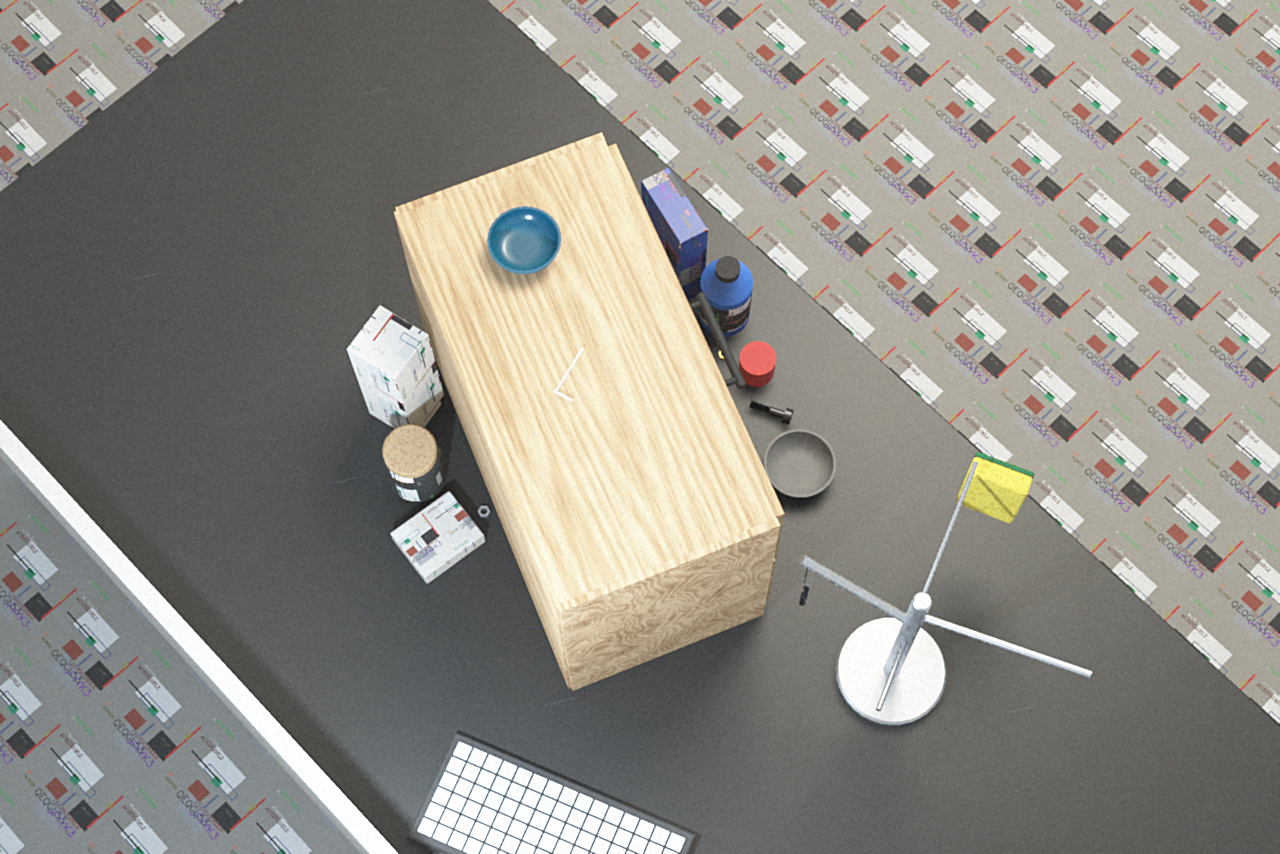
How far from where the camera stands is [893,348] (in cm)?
331.6

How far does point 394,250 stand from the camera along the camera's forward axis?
2615 millimetres

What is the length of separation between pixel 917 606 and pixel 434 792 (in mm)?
615

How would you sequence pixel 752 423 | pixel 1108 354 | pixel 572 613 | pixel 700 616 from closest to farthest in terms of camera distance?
1. pixel 572 613
2. pixel 700 616
3. pixel 752 423
4. pixel 1108 354

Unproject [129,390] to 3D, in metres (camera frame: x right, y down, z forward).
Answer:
(-0.631, -0.045, 2.549)

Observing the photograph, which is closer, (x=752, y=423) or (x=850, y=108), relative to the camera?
(x=752, y=423)

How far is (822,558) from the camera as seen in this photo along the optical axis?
2468 mm

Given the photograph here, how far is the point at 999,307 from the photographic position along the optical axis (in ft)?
10.960

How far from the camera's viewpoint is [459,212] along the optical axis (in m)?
2.250

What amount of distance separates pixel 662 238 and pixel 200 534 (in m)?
0.661

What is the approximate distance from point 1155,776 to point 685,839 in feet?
1.795

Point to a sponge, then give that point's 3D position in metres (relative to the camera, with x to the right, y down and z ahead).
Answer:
(996, 487), at (0.388, 0.066, 2.242)

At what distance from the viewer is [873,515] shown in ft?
8.157

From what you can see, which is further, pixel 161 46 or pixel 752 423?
pixel 161 46

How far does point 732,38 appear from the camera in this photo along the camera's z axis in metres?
3.520

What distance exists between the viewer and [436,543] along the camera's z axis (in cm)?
244.8

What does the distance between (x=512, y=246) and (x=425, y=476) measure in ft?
1.107

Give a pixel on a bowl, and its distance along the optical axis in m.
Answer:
[524, 240], 2.233 m

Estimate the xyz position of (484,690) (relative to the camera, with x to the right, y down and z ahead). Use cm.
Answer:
(-18.2, 30.9, 241.3)
